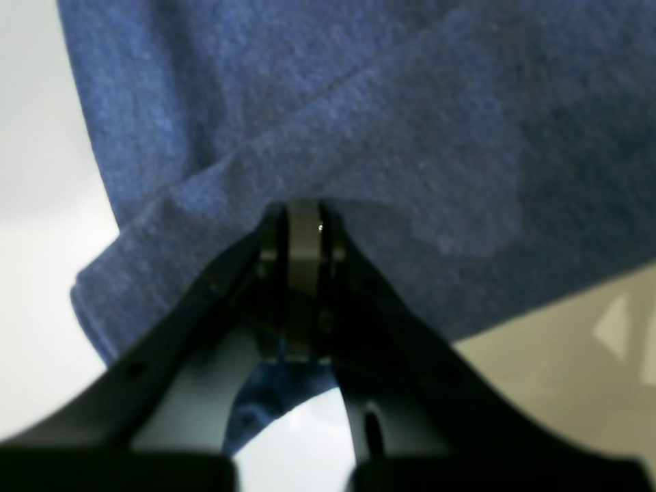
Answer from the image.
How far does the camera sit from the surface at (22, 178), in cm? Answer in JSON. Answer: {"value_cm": 12.8}
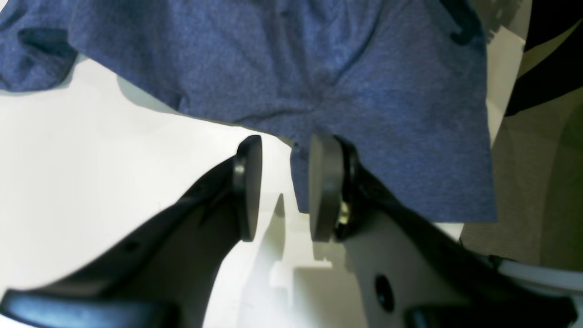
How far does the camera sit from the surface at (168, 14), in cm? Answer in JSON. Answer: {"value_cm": 18.0}
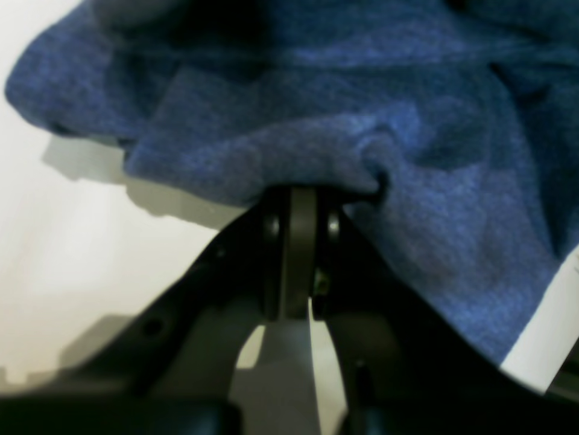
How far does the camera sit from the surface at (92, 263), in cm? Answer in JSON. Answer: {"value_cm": 9.8}
